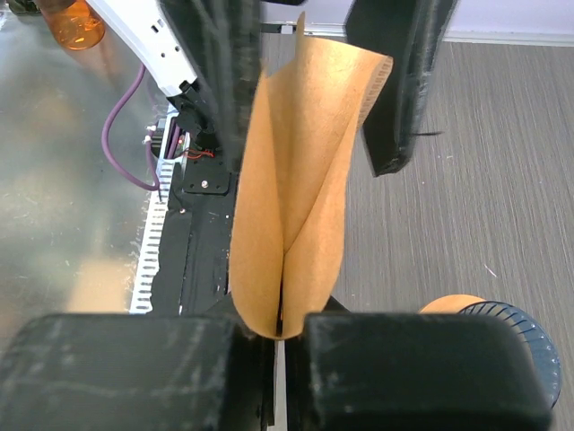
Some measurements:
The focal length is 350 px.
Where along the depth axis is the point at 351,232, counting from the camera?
approx. 52 cm
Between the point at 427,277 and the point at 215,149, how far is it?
approx. 37 cm
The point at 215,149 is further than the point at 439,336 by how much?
approx. 51 cm
